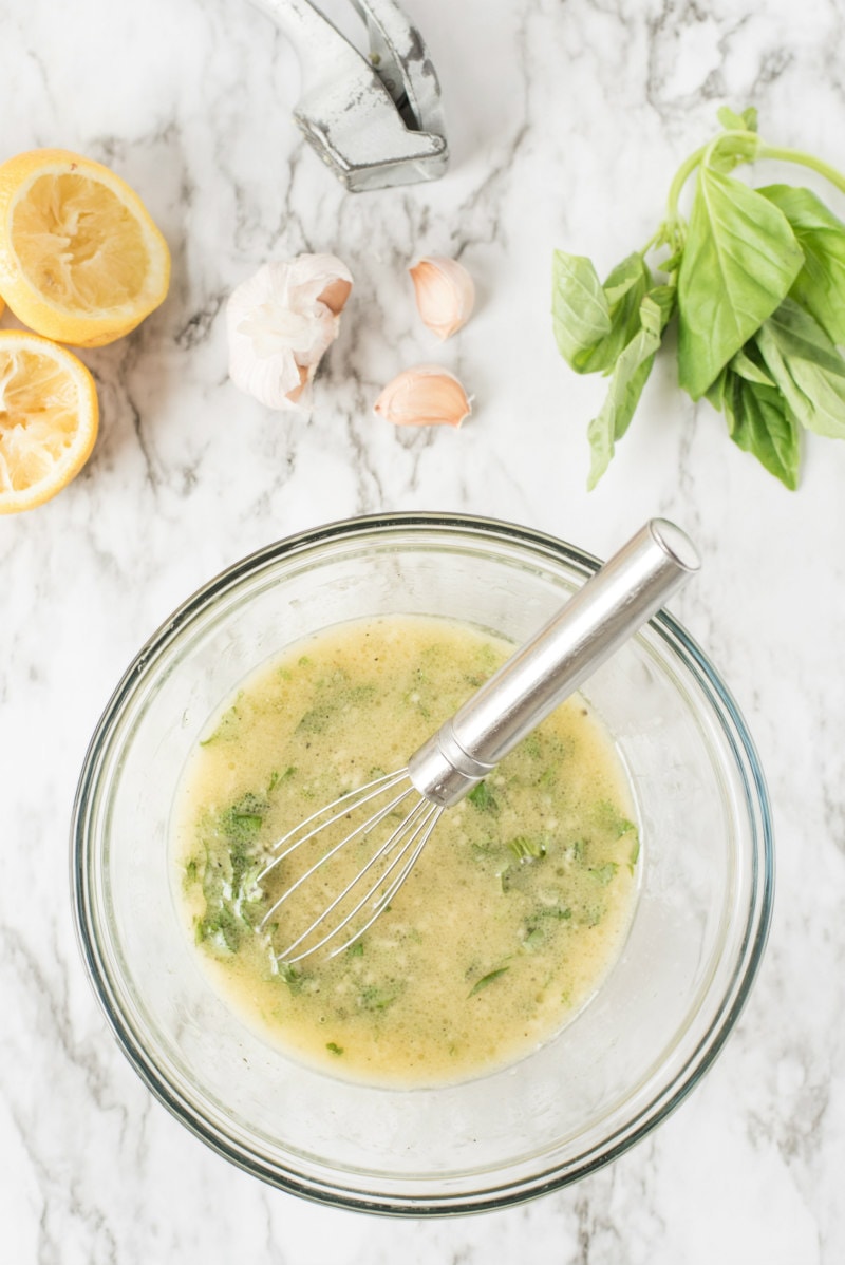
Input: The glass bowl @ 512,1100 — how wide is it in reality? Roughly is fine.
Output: Approximately 10 in
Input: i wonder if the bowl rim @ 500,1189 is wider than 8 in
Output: Yes
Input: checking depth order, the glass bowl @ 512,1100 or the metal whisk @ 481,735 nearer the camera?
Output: The metal whisk
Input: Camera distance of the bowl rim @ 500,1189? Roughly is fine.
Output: Approximately 24 in
